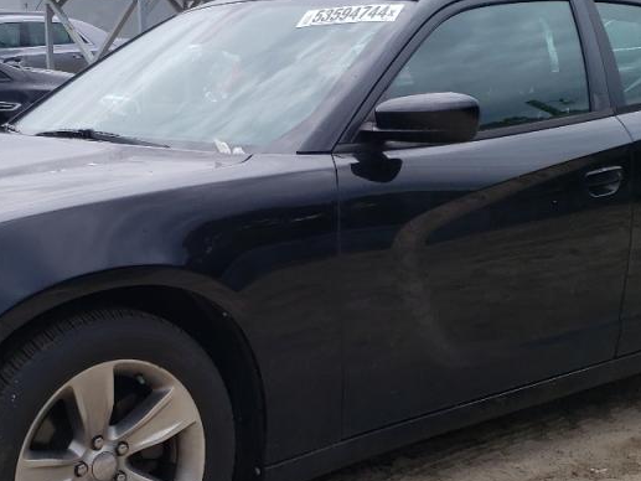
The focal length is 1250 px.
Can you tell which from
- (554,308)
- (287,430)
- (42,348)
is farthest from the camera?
(554,308)

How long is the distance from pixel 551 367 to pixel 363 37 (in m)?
1.20

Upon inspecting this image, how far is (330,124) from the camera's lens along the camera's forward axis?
344cm

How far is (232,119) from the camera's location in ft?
11.9

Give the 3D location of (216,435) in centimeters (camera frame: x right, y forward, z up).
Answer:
(-26, 310, -49)

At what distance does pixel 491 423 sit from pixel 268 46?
1648mm

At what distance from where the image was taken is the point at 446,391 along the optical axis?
3650mm

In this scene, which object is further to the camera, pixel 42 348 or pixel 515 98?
pixel 515 98

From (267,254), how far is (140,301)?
1.15 feet

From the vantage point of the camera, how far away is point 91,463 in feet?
9.47

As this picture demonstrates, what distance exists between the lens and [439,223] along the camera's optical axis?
3.56 metres

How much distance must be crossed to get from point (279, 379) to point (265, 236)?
0.38 m

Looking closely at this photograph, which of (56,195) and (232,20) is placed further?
(232,20)

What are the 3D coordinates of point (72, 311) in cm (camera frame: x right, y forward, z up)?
(-58, 288, -17)

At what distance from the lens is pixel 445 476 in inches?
158

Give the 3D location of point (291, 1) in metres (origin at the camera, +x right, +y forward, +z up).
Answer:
(-0.09, 4.06, 0.77)

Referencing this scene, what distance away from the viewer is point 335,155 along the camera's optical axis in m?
3.39

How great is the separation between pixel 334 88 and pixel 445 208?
46cm

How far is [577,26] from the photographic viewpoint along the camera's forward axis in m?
4.20

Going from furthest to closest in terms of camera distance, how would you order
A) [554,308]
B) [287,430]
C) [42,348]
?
[554,308] > [287,430] > [42,348]

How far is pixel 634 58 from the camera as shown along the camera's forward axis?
4.32 metres

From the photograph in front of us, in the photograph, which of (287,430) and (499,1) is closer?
(287,430)

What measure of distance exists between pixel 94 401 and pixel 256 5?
1.75m
